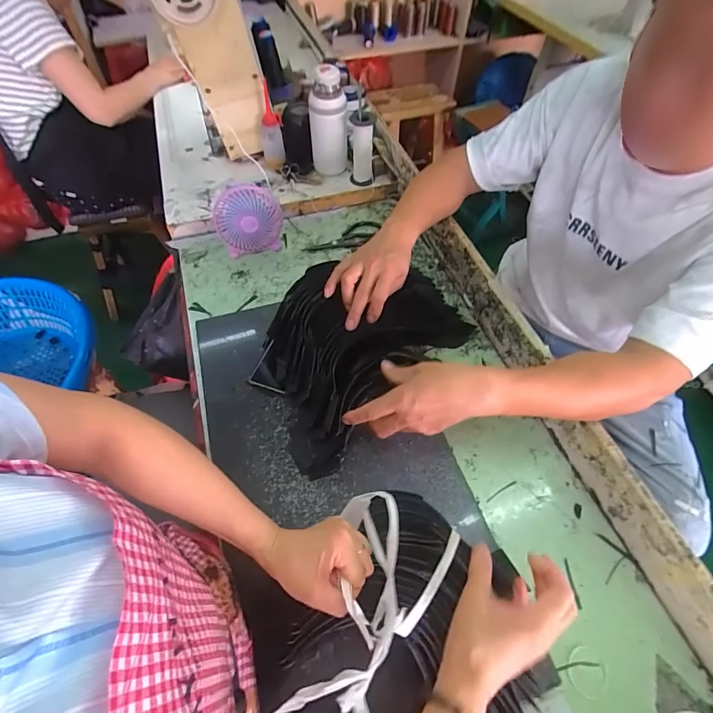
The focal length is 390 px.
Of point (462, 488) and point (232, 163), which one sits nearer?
point (462, 488)

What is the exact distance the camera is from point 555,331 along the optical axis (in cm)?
83.0

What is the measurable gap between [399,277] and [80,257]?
203.9cm

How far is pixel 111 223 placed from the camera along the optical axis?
1.32m

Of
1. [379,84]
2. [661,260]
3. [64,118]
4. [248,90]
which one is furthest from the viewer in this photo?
[379,84]

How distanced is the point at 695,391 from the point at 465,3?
2.13 m

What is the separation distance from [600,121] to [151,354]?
0.97 metres

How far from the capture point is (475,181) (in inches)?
29.70

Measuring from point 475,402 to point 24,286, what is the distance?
114.7cm

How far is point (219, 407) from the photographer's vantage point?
619 mm

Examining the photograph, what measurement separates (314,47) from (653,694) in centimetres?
174.6

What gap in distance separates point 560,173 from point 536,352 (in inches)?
13.26

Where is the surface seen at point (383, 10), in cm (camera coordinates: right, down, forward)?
(14.5, -184.1, 209.0)

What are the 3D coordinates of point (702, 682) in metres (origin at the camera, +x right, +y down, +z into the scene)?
(0.398, 0.375, 0.452)

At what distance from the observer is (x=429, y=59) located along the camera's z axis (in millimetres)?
1952

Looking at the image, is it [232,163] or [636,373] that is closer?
[636,373]

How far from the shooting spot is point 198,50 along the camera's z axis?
738 mm

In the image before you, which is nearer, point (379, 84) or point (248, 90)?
point (248, 90)

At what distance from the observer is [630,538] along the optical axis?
51.9 centimetres

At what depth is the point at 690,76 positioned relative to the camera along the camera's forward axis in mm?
405

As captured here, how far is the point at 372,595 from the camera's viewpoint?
1.320 feet

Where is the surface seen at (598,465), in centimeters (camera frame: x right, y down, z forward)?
(33.1, 15.0, 53.8)

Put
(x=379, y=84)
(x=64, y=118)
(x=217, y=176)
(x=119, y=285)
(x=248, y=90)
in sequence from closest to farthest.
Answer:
1. (x=248, y=90)
2. (x=217, y=176)
3. (x=64, y=118)
4. (x=119, y=285)
5. (x=379, y=84)
